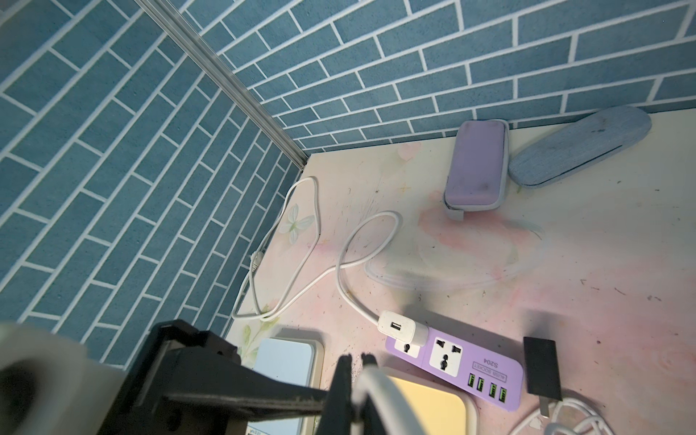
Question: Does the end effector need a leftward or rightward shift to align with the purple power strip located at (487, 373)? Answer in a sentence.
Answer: In the photo, the purple power strip located at (487, 373) is found to the right of the gripper.

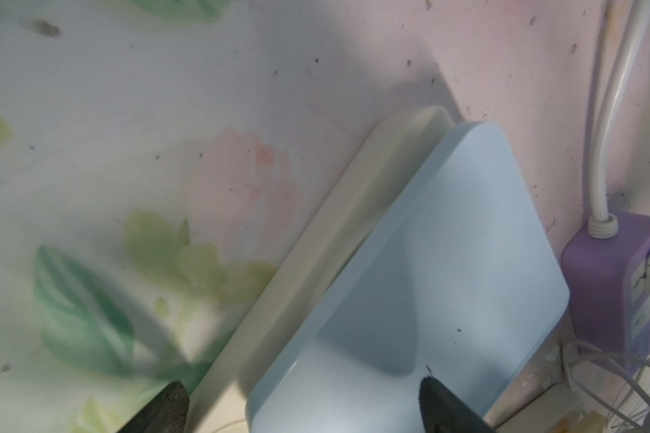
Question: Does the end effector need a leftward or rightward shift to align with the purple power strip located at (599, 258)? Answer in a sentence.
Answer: In the photo, the purple power strip located at (599, 258) is found to the right of the gripper.

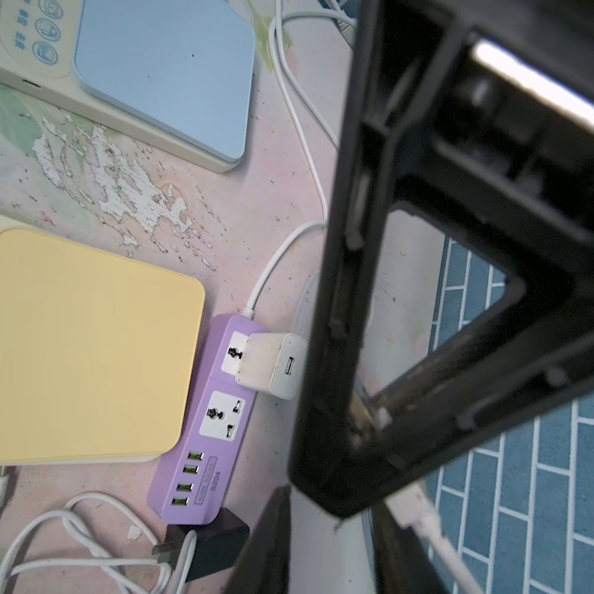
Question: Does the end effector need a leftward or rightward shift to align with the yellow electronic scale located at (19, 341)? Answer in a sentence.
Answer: In the photo, the yellow electronic scale located at (19, 341) is found to the left of the gripper.

